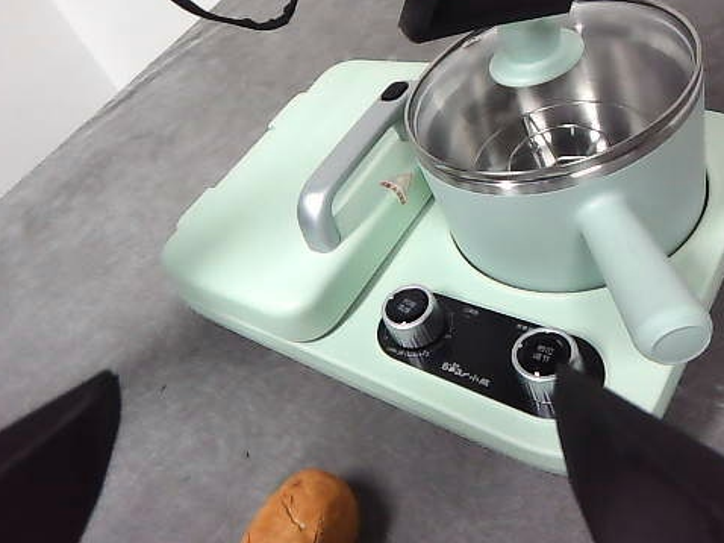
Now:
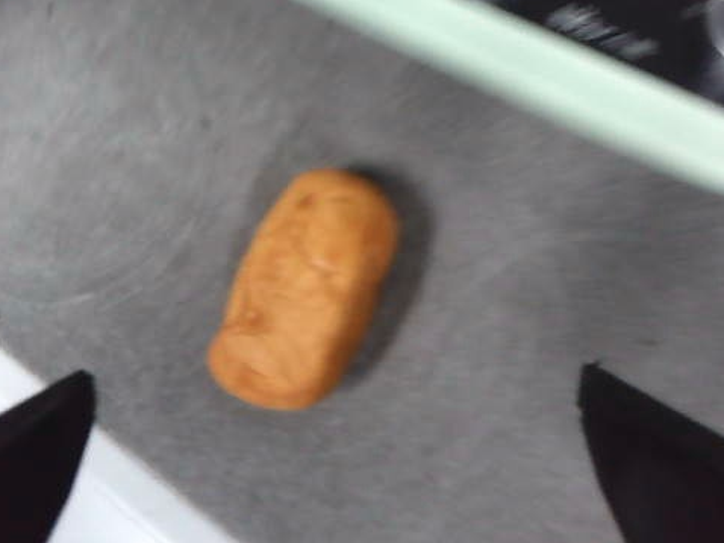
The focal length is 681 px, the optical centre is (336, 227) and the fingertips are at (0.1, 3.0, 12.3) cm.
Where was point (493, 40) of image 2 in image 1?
[411, 381]
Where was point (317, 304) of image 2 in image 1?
out of view
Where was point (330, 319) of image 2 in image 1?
out of view
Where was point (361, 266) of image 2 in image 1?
[326, 524]
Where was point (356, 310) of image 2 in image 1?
out of view
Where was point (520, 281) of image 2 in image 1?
out of view
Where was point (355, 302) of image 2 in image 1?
out of view
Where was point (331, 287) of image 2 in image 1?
[304, 537]
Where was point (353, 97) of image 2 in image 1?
[344, 434]
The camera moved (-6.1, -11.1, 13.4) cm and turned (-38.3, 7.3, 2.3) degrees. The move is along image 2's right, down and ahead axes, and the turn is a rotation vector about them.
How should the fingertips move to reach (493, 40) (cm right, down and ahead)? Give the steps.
Same point in image 1: (411, 381)
Lens distortion: small
Without the rotation = (411, 381) rotated by (38.3, -7.3, -2.3) degrees = (320, -100)
Parallax in x = 320 - 493 = -173 px
Pixels from centre = 320 - 336 = -16 px
Depth = (focal length · move right - pixels from centre · move ahead) / parallax = (681 · (-6.1) - (-16) · 13.4) / (-173) = (-4154.1 - (-214.4)) / (-173) = -3939.7 / (-173) = 22.8 cm
Right of the camera = (x - centre x) · depth / focal length = (493 - 336) · 22.8 / 681 = 5.3 cm
Down from the camera = (y - centre y) · depth / focal length = (40 - 227) · 22.8 / 681 = -6.3 cm
From the fingertips = (right, down, depth) - fingertips = (5.3, -6.3, 22.8) - (0.1, 3.0, 12.3) = (5.2, -9.3, 10.5) cm
Between the fingers? no
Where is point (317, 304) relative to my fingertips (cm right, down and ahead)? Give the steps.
Same point in image 1: out of view, so can't triangulate
Depth by eye ≈ 23.4 cm
Right of the camera = (x - centre x) · depth / focal length = (317 - 336) · 23.4 / 681 = -0.7 cm
Down from the camera = (y - centre y) · depth / focal length = (304 - 227) · 23.4 / 681 = 2.6 cm
From the fingertips = (right, down, depth) - fingertips = (-0.7, 2.6, 23.4) - (0.1, 3.0, 12.3) = (-0.8, -0.4, 11.1) cm
Between the fingers? no
